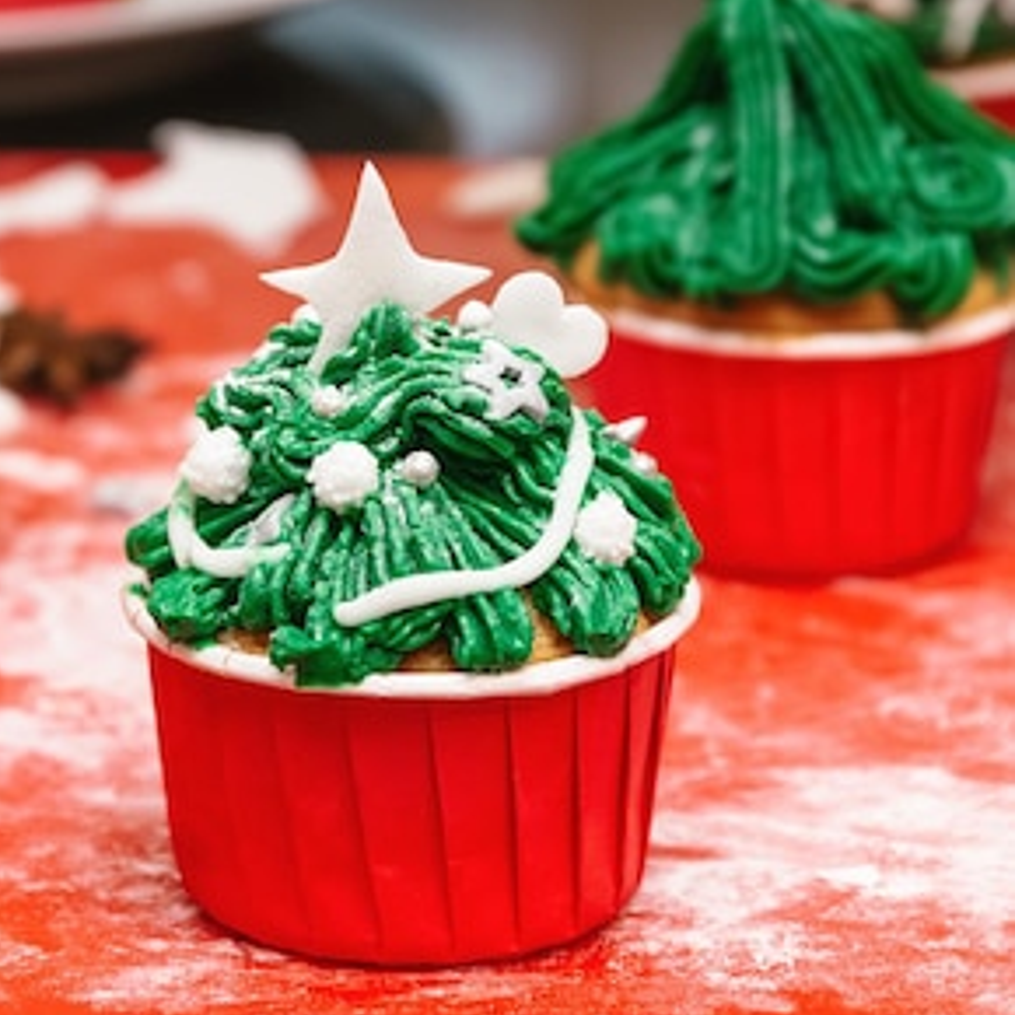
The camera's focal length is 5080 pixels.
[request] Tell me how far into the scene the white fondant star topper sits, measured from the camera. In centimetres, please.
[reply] 64.4 cm
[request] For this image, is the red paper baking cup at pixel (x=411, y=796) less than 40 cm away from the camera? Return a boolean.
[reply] false
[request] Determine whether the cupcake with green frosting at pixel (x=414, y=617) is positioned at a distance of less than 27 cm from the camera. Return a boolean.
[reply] false
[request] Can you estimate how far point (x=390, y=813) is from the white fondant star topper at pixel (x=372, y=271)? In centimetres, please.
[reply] 6.9 cm
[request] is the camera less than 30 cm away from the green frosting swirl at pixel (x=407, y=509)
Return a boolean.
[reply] false
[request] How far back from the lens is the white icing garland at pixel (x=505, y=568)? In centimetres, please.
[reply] 62.0 cm
